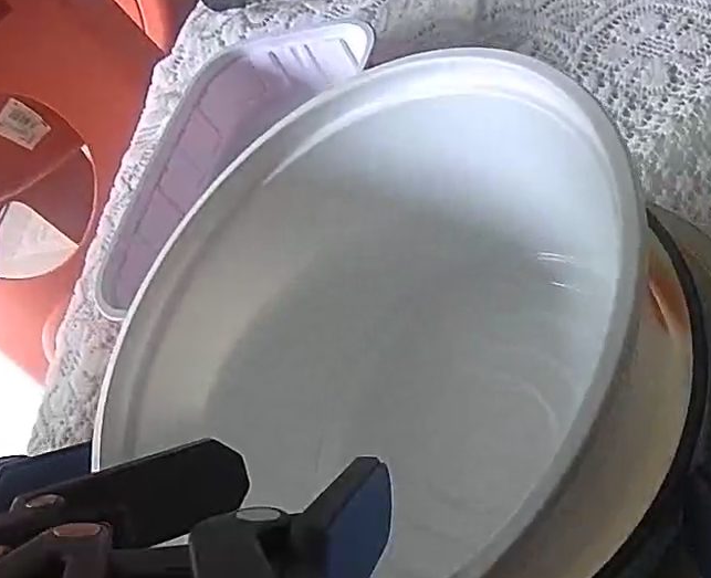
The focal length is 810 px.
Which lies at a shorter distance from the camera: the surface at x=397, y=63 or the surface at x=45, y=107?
The surface at x=397, y=63 is closest.
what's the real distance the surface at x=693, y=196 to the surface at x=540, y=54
Close to 12.2 centimeters.
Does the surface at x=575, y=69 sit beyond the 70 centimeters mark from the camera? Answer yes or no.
no
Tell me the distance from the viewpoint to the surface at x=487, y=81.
Around 16.9 centimeters.
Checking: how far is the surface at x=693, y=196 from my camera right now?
The depth is 30.0 centimeters.
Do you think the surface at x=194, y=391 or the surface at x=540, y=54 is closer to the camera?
The surface at x=194, y=391 is the nearer one.
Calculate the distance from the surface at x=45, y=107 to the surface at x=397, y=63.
About 60.0 centimeters, straight-line.
